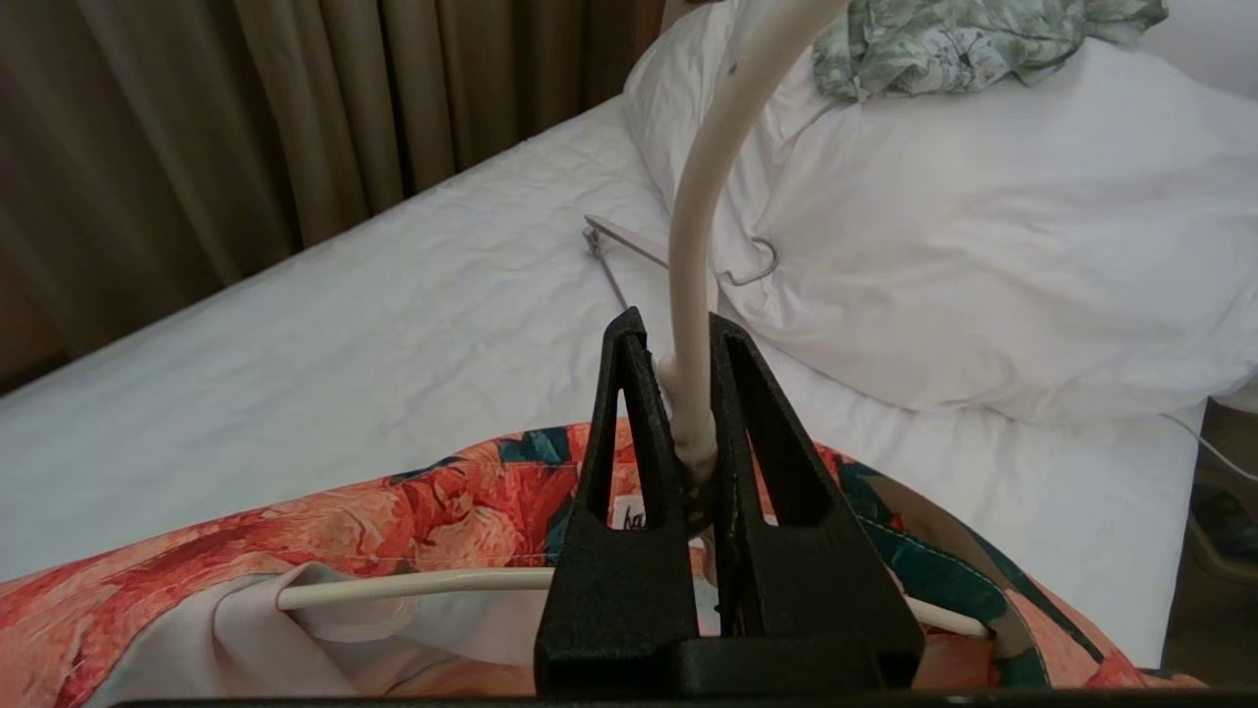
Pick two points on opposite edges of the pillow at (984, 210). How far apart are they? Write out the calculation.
True size ≈ 40.0 cm
Edge pixels: (984, 91), (984, 404)
Size in the image = 404 - 91 = 313 px
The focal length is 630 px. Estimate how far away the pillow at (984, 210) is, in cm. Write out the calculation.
Distance from the camera = focal length * true size / size in the image = 630 * 40.0 / 313 = 80.5 cm
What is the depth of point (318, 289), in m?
0.897
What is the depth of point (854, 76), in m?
0.811
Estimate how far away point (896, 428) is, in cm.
85.3
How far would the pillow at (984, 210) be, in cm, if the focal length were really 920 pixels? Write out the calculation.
Distance from the camera = focal length * true size / size in the image = 920 * 40.0 / 313 = 117.6 cm
